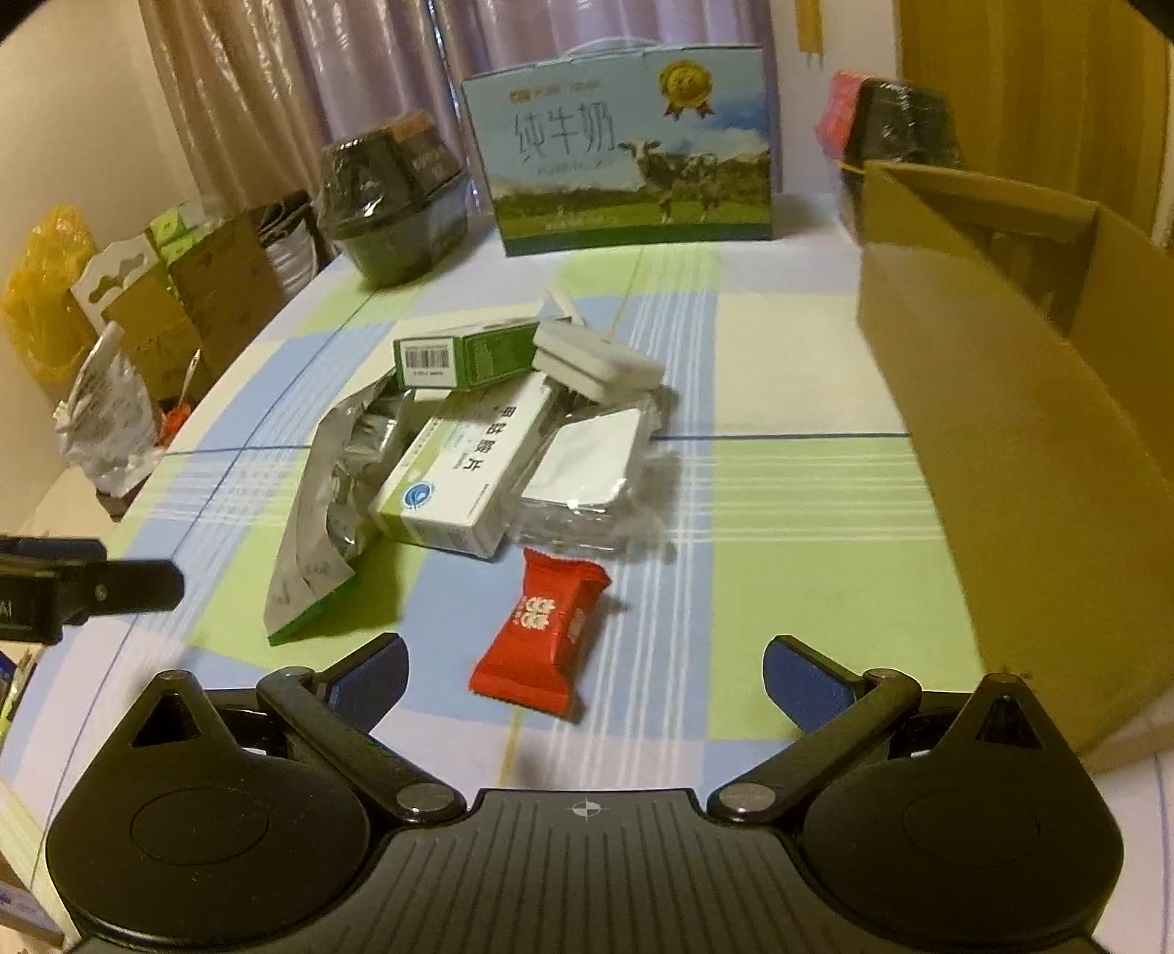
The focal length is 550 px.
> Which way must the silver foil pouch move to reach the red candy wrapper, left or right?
Right
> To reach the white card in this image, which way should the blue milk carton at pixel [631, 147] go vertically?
Down
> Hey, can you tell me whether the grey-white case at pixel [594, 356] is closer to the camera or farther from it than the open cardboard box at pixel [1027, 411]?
Farther
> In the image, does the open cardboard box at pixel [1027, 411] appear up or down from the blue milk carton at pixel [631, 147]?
Down
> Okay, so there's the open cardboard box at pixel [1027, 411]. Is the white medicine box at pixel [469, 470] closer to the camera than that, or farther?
Farther
